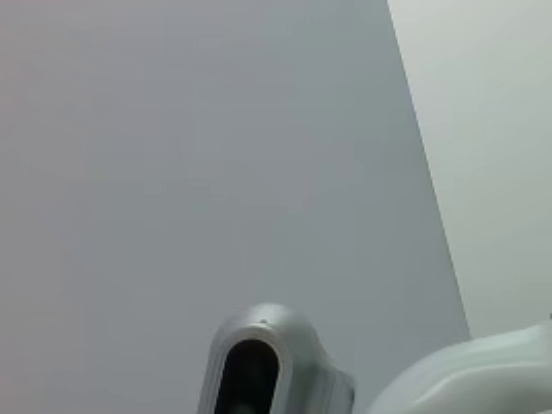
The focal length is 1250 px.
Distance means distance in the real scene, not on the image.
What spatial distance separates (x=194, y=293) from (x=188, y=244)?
34 mm

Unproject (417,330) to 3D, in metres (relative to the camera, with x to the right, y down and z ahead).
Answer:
(0.092, 0.081, 0.810)

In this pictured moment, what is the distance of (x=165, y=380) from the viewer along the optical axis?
834mm

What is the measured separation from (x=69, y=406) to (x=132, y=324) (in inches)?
2.71

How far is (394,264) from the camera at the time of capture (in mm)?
820

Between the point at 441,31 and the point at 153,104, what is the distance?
66.02 inches

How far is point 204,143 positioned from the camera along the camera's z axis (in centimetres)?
85.8

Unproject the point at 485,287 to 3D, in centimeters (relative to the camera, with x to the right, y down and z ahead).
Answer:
(40.2, 15.5, 239.2)

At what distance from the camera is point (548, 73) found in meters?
2.42

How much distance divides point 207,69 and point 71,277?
0.556 feet

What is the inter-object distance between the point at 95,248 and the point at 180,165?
80 mm

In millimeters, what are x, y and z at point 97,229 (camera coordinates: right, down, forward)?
(-121, 16, 862)

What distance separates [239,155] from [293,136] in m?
0.04

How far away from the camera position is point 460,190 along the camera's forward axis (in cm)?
242.7

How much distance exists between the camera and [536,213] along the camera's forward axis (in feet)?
7.84

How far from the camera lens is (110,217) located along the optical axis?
862 millimetres

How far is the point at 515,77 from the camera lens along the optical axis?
7.968 ft

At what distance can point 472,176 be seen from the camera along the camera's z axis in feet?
7.96
